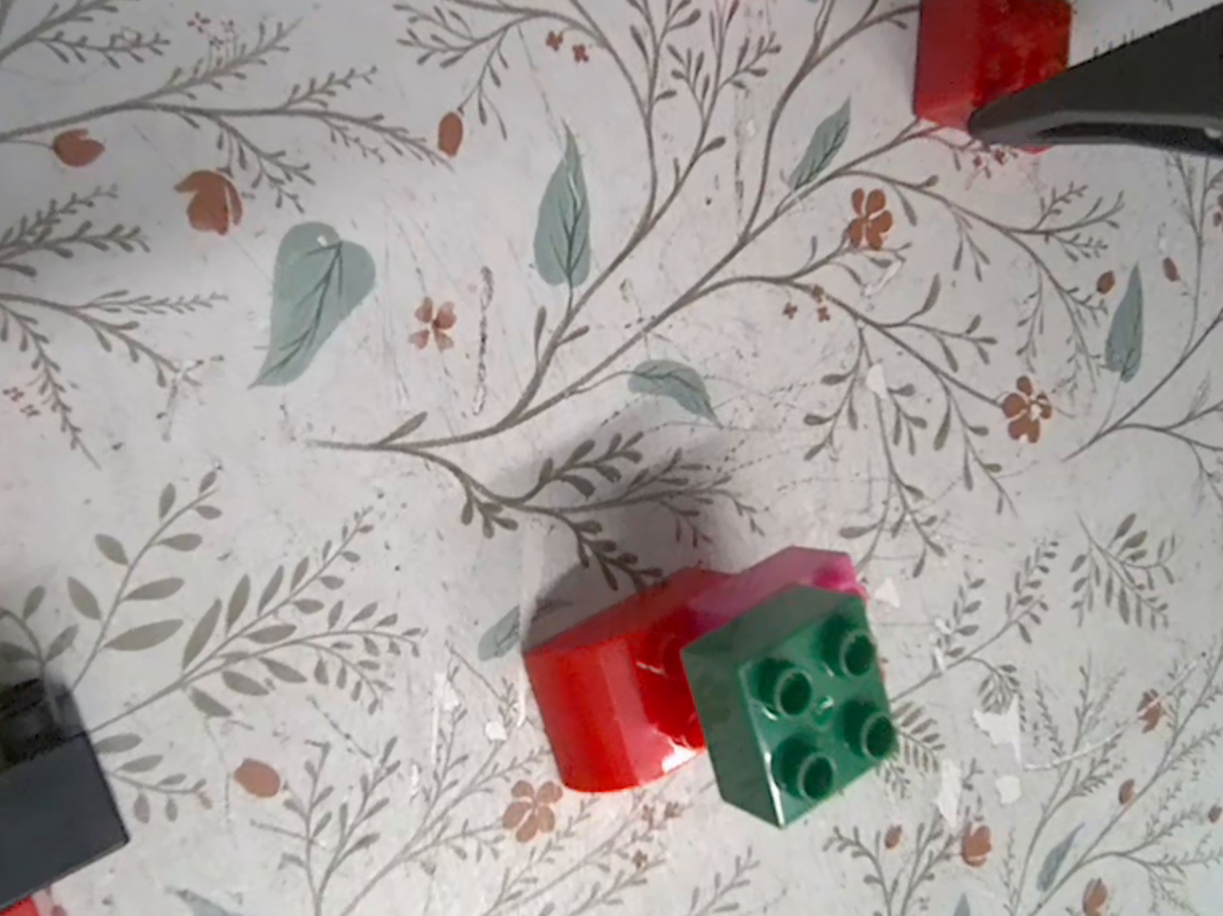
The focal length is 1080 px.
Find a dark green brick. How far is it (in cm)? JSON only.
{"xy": [786, 680], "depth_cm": 19.8}
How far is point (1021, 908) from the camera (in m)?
0.313
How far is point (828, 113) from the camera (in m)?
0.271
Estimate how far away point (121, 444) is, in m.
0.198
